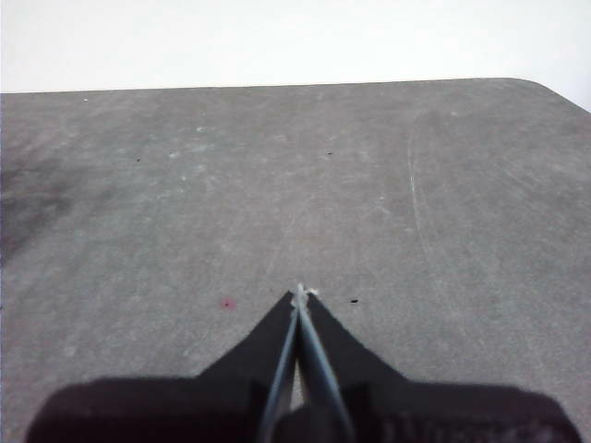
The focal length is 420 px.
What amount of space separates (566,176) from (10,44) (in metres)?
0.823

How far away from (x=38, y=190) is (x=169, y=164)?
13.3 cm

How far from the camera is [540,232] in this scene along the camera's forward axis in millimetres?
359

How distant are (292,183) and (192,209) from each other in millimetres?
106

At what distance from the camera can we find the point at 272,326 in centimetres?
10.1

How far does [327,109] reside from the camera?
63.0 cm

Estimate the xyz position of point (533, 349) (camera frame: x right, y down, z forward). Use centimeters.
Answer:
(14.2, 8.0, 25.8)

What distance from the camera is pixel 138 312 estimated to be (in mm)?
289

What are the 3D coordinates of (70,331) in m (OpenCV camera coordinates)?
(-0.153, 0.074, 0.275)

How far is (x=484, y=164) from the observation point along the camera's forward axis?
466mm

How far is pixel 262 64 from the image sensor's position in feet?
2.309

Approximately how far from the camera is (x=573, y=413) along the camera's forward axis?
0.223 meters

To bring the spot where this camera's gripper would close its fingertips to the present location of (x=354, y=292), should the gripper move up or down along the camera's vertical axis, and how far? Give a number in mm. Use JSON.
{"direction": "down", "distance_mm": 23}

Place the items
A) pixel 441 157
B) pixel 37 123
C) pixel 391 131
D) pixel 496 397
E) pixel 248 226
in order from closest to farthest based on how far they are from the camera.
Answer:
pixel 496 397
pixel 248 226
pixel 441 157
pixel 391 131
pixel 37 123

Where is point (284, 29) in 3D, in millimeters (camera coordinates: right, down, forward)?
(-29, -307, 674)

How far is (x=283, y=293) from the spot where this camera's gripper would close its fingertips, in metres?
0.181

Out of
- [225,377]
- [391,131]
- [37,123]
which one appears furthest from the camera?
[37,123]

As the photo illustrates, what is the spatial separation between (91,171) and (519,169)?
47.1 cm

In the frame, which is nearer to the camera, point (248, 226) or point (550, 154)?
point (248, 226)

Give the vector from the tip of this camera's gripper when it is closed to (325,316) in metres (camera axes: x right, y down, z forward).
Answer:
(0.005, -0.005, -0.016)

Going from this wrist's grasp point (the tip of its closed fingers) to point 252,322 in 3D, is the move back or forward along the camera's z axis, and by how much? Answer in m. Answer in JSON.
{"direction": "forward", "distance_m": 0.156}

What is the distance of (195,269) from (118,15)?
1.734 ft

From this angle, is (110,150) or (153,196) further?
(110,150)

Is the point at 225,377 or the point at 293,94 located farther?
the point at 293,94

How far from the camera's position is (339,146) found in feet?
1.687

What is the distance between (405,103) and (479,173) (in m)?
0.234

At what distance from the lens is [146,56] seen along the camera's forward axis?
27.18 inches
